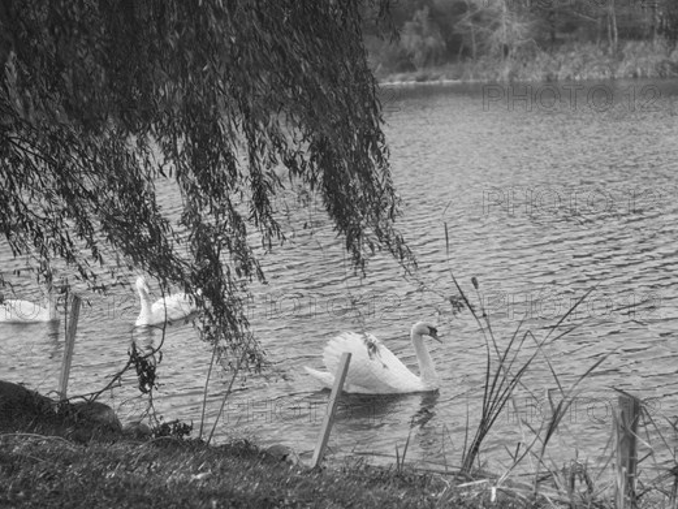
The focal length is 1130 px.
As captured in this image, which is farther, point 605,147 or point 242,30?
point 605,147

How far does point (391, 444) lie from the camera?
12.6 m

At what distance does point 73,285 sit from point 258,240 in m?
4.97

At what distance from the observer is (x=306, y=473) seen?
8272 mm

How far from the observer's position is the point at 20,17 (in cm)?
798

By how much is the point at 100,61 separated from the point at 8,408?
12.4 ft

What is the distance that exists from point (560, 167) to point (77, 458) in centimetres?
2861

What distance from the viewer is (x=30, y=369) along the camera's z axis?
53.0 feet

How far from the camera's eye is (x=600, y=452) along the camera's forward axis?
11.5 metres

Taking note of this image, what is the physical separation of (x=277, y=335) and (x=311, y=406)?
3.22 metres

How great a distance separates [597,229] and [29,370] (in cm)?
1311

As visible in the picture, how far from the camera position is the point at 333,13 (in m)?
9.58

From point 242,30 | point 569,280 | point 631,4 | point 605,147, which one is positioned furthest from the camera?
point 631,4

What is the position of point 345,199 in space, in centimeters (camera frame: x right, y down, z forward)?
(6, -48, 993)

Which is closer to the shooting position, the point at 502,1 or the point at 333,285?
the point at 333,285

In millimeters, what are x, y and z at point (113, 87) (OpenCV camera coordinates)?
(-1698, -1256, 8575)

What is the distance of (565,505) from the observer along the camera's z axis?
7.82 metres

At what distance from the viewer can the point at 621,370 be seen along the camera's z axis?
14430 millimetres

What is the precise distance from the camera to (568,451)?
1139cm

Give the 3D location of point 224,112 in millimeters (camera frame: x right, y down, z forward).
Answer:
(-965, -1196, 9576)

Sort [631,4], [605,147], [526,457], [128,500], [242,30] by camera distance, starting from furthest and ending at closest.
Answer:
[631,4] → [605,147] → [526,457] → [242,30] → [128,500]

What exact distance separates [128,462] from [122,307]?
1194 centimetres

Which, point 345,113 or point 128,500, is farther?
point 345,113
